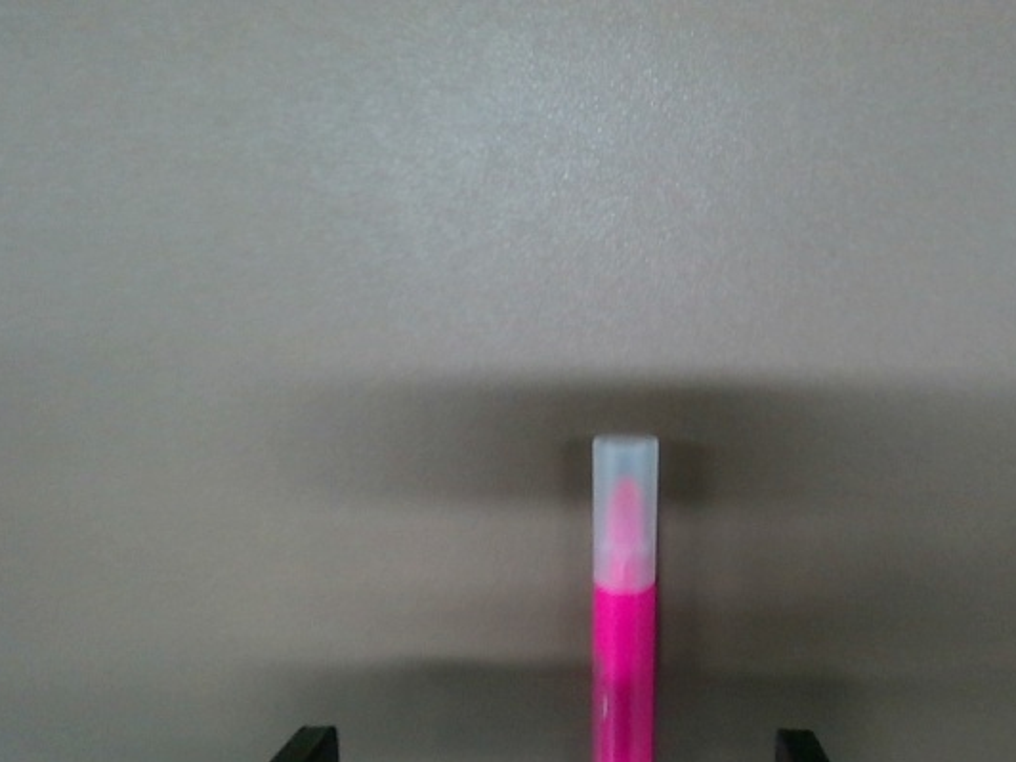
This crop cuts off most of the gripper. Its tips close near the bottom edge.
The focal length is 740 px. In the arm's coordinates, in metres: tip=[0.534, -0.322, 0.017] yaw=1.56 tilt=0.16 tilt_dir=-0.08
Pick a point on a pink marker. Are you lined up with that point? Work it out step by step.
Pink marker: at (625, 736)
Going straight down, the gripper lands at: (566, 681)
Offset right in the picture ≈ 0.015 m
Offset up in the picture ≈ -0.011 m
Picture right, in the arm's axes = (cos(yaw), sin(yaw)) = (cos(1.56), sin(1.56)) = (0.011, 1.000)
Picture up, in the arm's axes = (-sin(yaw), cos(yaw)) = (-1.000, 0.011)
Move = offset right * picture right + offset up * picture up = 0.015 * (0.011, 1.000) + (-0.011) * (-1.000, 0.011) = (0.011, 0.015) m
New position = tip + move = (0.534, -0.322) + (0.011, 0.015) = (0.545, -0.307) m
Distance to move = sqrt(0.011^2 + 0.015^2) = 0.019 m
Lined up (within 0.02 m)? 0.019 < 0.02, so yes
